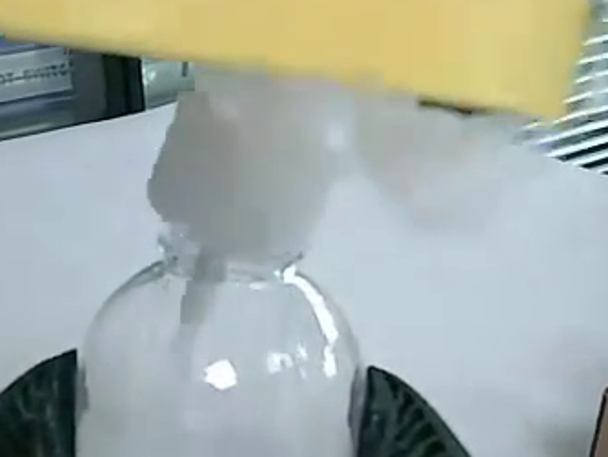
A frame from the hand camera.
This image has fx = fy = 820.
Query: What's the distance to pixel (126, 454) from the camera position?
(1) 176 mm (2) 114 mm (3) 74 mm
Result: (2)
Query: Length of the straight line joining pixel (273, 328) and pixel (126, 454)?
(1) 29 mm (2) 51 mm (3) 91 mm (4) 163 mm
Result: (1)
Query: Looking at this photo, what's the depth of pixel (297, 399)?
(1) 13 mm (2) 56 mm (3) 27 mm (4) 114 mm
Result: (4)
Query: Could you estimate how far pixel (273, 328) is from the camera?
(1) 112 mm (2) 43 mm (3) 179 mm (4) 70 mm
Result: (1)
Query: which is deeper pixel (97, 219) or pixel (428, 359)
(1) pixel (97, 219) (2) pixel (428, 359)
Result: (1)
Query: How far away from the viewer does pixel (28, 253) sit?
(1) 993 mm (2) 477 mm
Result: (2)
Query: Range to pixel (463, 215)?
(1) 322 mm (2) 547 mm
Result: (2)
